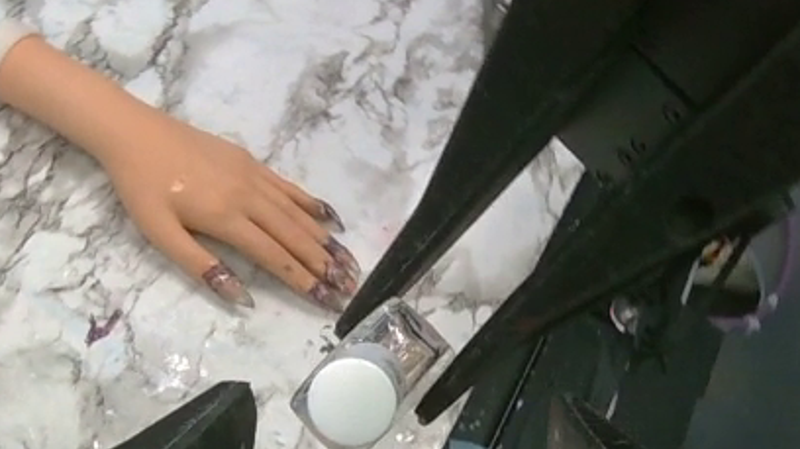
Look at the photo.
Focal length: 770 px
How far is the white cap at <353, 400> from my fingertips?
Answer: 0.018 metres
